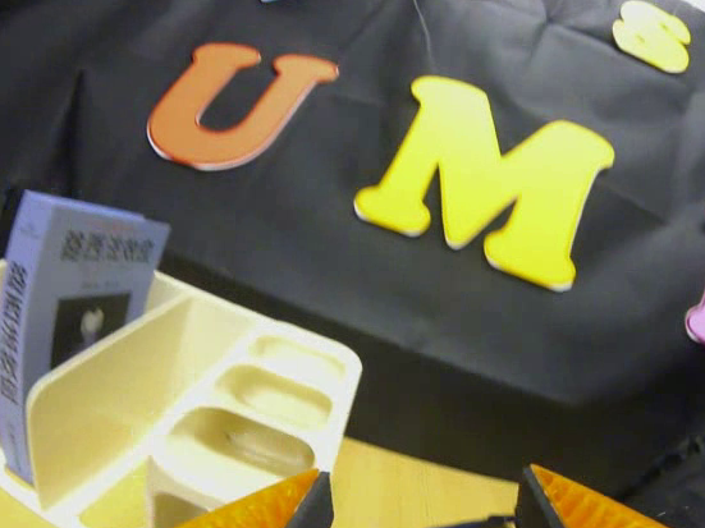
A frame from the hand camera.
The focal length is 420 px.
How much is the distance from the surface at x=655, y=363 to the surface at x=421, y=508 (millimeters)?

About 434 millimeters.

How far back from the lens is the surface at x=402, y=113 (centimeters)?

Its depth is about 63.0 centimeters.

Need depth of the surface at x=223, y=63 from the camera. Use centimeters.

The camera is 67.2 centimeters from the surface at x=223, y=63.

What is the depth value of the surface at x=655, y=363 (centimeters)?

I'd estimate 47.9 centimeters.

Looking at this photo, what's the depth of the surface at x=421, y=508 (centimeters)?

It's roughly 40.3 centimeters from the lens.

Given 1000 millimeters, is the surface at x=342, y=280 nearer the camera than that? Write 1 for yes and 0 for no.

1

